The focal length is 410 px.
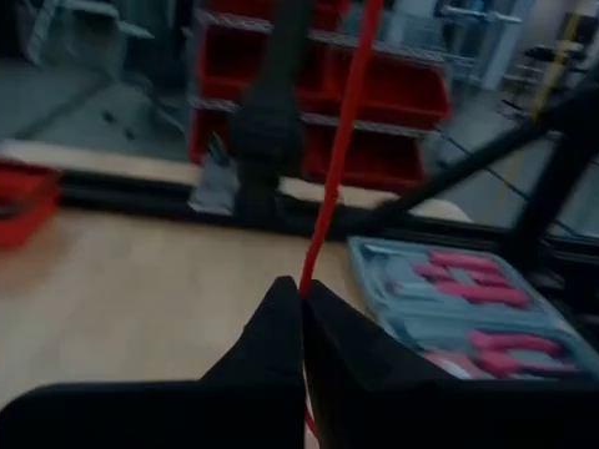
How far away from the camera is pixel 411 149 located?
2.053m

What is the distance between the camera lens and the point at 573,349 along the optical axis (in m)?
0.403

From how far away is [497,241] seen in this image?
58.2 cm

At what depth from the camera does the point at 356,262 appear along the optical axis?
0.455 metres

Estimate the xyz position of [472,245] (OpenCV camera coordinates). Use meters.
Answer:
(0.231, 0.028, 0.563)

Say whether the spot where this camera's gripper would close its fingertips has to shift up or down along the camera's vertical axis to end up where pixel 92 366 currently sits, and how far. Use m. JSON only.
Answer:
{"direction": "down", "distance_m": 0.089}

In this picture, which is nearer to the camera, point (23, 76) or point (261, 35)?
point (261, 35)

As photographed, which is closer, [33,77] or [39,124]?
[39,124]

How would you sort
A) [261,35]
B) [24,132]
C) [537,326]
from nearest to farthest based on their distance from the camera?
[537,326], [261,35], [24,132]

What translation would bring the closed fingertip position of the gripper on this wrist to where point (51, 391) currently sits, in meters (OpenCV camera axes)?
(-0.023, -0.005, -0.077)

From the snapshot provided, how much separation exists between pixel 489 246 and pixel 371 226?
0.586 ft

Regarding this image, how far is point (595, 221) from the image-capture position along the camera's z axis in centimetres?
296.1

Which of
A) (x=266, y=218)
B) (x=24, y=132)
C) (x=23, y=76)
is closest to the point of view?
(x=266, y=218)

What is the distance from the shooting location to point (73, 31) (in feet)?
13.839

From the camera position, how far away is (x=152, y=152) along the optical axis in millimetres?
2622

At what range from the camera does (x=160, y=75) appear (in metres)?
2.708

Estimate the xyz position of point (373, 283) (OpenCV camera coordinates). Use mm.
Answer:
(76, 61, 425)

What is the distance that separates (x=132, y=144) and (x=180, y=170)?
7.701 feet

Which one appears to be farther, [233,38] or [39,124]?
[39,124]

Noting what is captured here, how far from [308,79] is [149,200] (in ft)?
4.765

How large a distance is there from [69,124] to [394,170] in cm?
232.5

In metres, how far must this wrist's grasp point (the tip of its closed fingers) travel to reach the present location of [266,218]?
0.397

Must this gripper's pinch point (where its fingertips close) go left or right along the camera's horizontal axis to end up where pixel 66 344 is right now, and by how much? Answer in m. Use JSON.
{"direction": "left", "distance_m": 0.186}

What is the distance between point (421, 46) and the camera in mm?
2063

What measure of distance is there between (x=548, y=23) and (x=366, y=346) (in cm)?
572.6

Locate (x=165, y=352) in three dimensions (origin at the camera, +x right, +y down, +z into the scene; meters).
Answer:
(-0.110, 0.104, 0.319)

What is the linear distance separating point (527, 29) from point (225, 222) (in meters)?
5.379
